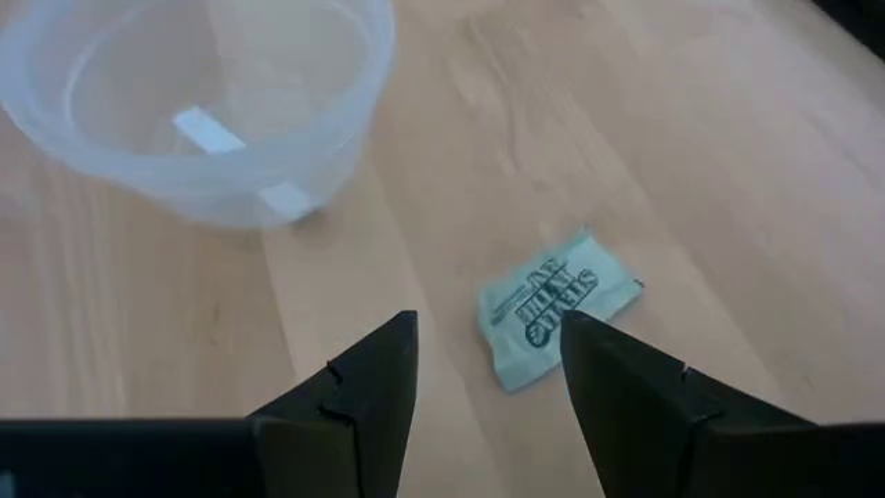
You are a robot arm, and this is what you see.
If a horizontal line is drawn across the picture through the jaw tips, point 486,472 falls below it.
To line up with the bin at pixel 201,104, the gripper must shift left.
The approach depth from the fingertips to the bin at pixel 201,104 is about 0.10 m.
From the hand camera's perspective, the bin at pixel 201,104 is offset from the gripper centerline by 0.05 m up.
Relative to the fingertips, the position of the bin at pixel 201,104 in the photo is higher.
